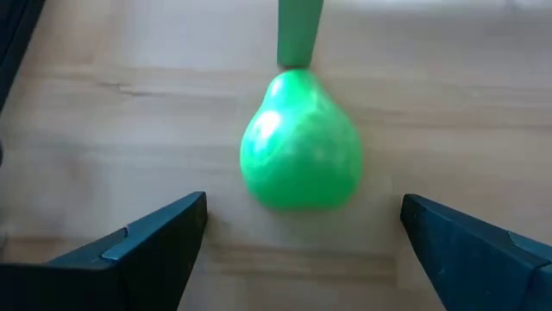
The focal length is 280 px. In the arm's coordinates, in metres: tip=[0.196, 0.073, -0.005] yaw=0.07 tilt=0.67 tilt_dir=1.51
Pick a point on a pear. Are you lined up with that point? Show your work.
Pear: at (301, 153)
Where the gripper would land if it went straight down: (303, 206)
Gap right in the picture ≈ -0.005 m
Gap up in the picture ≈ 0.014 m
Picture right, in the arm's axes = (cos(yaw), sin(yaw)) = (cos(0.07), sin(0.07)) = (0.998, 0.070)
Picture up, in the arm's axes = (-sin(yaw), cos(yaw)) = (-0.070, 0.998)
Move = gap right * picture right + gap up * picture up = -0.005 * (0.998, 0.070) + 0.014 * (-0.070, 0.998) = (-0.006, 0.014) m
Target = tip + move = (0.196, 0.073) + (-0.006, 0.014) = (0.190, 0.087) m
Distance to move = sqrt((-0.006)^2 + 0.014^2) = 0.015 m
Lined up (within 0.02 m)? 0.015 < 0.02, so yes
